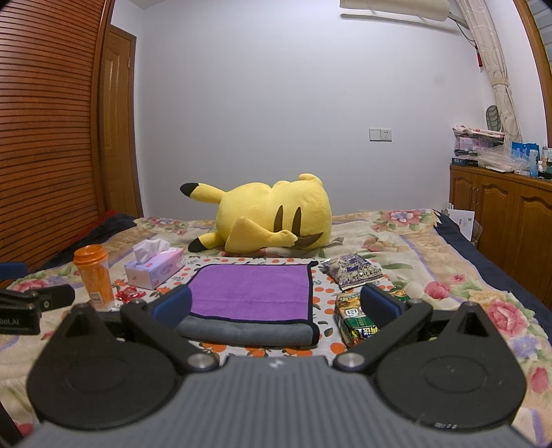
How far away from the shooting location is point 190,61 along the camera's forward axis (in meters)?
1.70

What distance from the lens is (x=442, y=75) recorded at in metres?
1.45

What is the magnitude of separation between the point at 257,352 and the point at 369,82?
1896 millimetres

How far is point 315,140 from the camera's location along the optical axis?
1.77 meters

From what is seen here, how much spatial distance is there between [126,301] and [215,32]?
209.2 cm

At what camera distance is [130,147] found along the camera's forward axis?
185.1cm

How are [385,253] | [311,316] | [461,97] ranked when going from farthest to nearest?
[461,97], [385,253], [311,316]

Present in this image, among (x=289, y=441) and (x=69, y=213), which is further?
(x=69, y=213)

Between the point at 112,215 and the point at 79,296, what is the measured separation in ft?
1.98

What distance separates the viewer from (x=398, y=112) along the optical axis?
1611 mm

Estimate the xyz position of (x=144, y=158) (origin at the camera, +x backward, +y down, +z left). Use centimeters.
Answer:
(-197.5, -60.1, 116.4)

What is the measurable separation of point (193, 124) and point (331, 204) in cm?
125.1

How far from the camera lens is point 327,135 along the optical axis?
174.3 cm

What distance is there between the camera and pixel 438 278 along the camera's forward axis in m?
0.57

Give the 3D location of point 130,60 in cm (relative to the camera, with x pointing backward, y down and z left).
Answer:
(-163.9, -148.8, 131.5)

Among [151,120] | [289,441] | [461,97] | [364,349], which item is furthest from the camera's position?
[151,120]

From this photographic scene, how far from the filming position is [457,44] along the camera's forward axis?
51.95 inches

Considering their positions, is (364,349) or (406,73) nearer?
(364,349)

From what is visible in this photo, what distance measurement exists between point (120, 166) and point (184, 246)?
53.11 inches

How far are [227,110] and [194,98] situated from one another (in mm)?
313

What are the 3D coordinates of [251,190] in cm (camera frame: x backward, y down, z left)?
(-84.8, -12.0, 8.6)

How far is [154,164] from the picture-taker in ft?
6.50

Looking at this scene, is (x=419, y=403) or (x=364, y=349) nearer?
(x=419, y=403)
